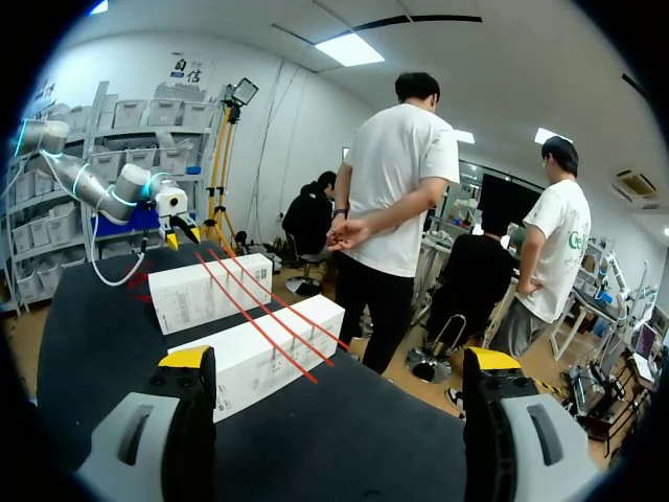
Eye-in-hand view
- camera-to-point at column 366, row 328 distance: 164 cm
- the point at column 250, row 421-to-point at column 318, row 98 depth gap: 246 cm
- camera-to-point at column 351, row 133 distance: 348 cm
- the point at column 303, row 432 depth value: 23 cm
